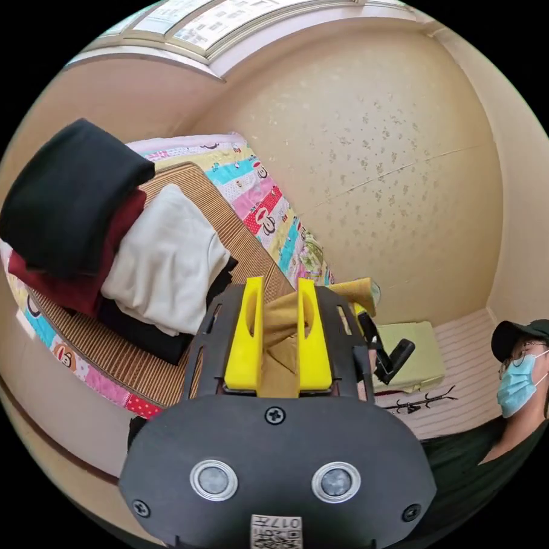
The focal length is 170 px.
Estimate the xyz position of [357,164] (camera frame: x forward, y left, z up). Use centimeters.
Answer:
(104.9, -61.5, 85.2)

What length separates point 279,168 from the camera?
123.6 cm

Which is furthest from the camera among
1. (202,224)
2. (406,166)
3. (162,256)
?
(406,166)

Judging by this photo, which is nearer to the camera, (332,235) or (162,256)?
(162,256)

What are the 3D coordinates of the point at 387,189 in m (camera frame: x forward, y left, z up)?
(1.089, -0.895, 0.699)

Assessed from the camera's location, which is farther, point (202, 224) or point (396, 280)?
point (396, 280)

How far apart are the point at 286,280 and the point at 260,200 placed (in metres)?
0.538

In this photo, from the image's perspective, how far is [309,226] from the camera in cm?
149.2

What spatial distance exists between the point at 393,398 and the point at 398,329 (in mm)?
967

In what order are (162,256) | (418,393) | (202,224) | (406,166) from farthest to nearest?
(418,393) > (406,166) > (202,224) > (162,256)

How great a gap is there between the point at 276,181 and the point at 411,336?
2.491 m

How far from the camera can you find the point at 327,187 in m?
1.233

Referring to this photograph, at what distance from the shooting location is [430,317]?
172.7 centimetres

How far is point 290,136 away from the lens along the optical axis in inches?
41.54

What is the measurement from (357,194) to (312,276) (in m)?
0.776

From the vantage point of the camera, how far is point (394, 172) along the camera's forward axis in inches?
38.89

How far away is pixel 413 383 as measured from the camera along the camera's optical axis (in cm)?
137.6

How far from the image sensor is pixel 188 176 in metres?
0.617

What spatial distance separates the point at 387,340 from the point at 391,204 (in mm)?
1738

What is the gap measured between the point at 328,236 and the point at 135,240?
4.854 feet

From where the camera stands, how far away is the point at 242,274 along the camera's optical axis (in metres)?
0.703

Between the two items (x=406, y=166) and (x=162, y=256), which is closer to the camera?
(x=162, y=256)

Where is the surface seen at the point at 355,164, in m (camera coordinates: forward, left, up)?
(1.055, -0.607, 0.849)
